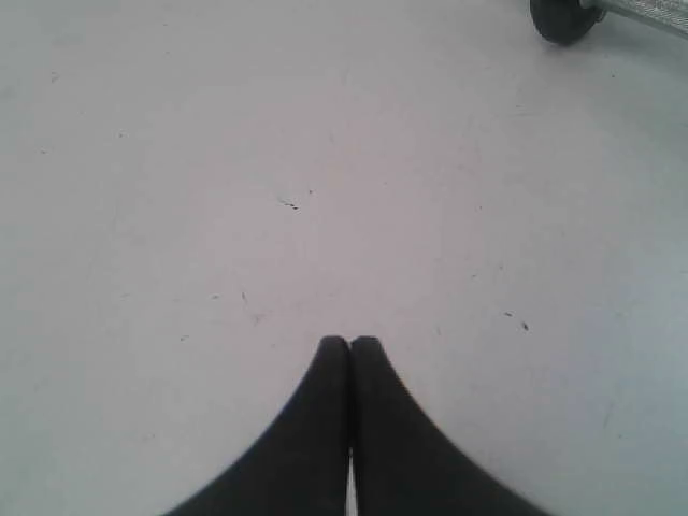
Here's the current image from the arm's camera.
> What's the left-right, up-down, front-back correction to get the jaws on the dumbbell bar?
Move the gripper 16.6 centimetres right, 8.1 centimetres up and 33.6 centimetres forward.
